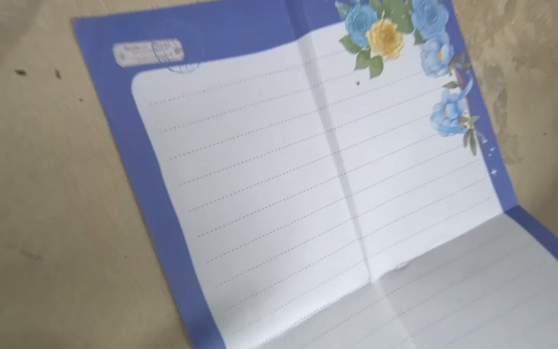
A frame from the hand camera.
| point (x=545, y=46)-point (x=235, y=94) closer to camera | point (x=235, y=94) |
| true distance point (x=545, y=46) to point (x=100, y=24) | 25.6 centimeters |
| point (x=132, y=305) z distance from camera | 11.6 centimeters |
| measured depth of point (x=100, y=24) | 12.4 centimeters |
| point (x=143, y=2) depth estimate | 13.1 centimeters |
| measured depth of point (x=71, y=7) | 12.1 centimeters |
| point (x=252, y=162) depth from viewpoint | 14.1 centimeters |
